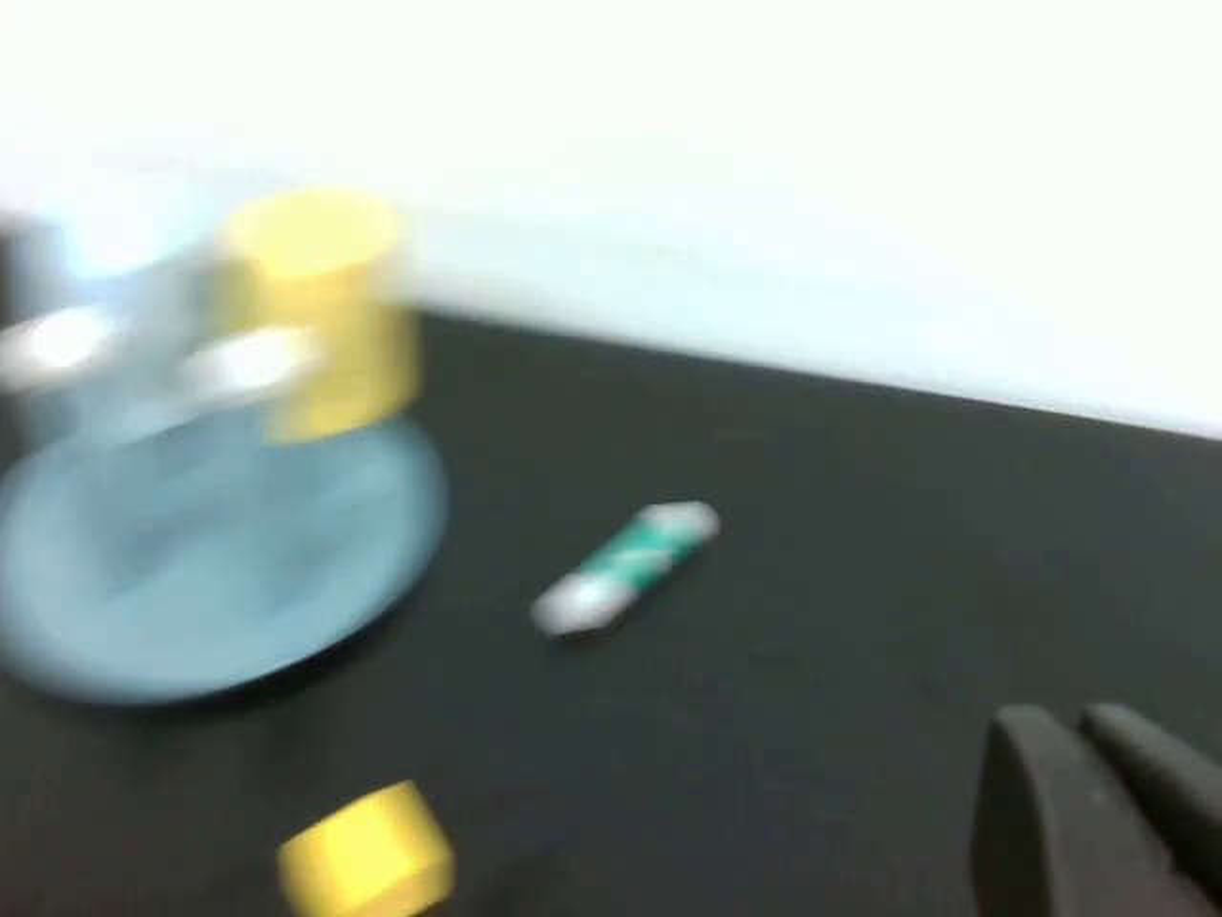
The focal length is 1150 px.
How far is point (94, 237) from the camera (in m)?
0.447
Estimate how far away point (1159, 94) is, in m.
0.536
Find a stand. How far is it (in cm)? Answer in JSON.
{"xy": [212, 574], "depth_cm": 50.9}
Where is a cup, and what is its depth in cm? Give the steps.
Position in the image: (323, 316)
Edge pixels: (304, 189), (339, 435)
Size in the image = √((339 − 304)² + (435 − 189)²) = 248 px
True size ≈ 10.3 cm
Distance from the camera = focal length × true size / size in the image = 1150 × 10.3 / 248 = 47.8 cm
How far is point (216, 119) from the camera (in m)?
0.602
